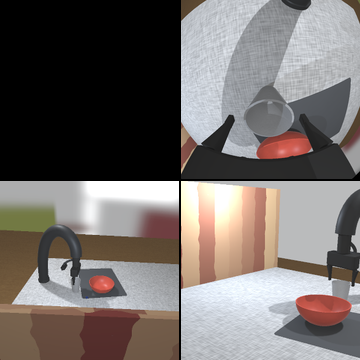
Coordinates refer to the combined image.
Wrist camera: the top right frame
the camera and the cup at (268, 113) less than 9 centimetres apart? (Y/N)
N

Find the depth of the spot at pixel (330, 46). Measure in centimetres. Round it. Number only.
16

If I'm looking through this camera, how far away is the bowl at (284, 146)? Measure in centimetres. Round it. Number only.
27

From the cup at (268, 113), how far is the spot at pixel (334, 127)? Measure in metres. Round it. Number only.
0.37

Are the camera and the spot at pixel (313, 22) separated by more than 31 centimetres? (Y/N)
N

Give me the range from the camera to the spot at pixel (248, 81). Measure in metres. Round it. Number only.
0.19

